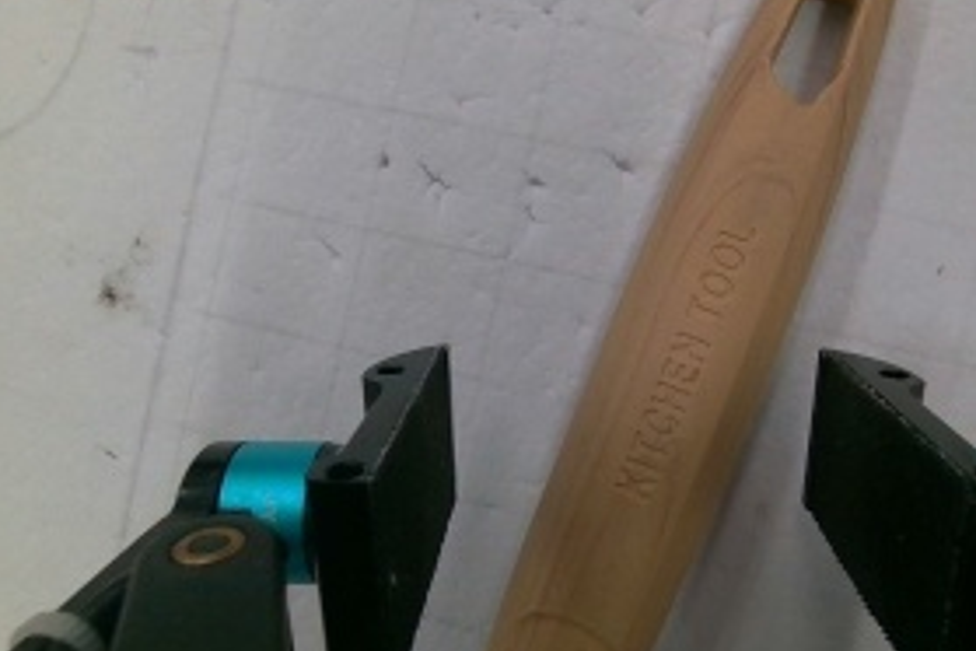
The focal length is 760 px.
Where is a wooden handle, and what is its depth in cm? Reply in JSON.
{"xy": [680, 376], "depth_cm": 10.1}
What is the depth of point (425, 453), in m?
0.087
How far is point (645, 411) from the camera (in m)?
0.101
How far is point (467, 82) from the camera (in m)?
0.123
